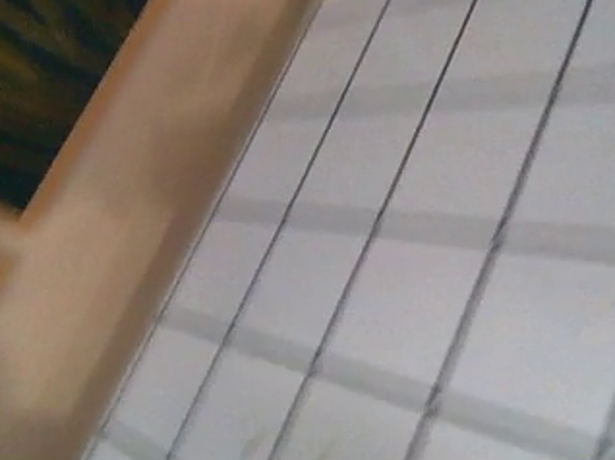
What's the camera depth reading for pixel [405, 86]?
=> 56.3 cm
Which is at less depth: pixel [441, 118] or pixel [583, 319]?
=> Pixel [583, 319]
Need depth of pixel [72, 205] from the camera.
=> 68.7 cm
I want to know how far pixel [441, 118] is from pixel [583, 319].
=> 19.6 cm
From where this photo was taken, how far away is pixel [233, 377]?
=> 53.2 cm
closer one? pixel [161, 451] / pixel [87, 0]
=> Pixel [161, 451]
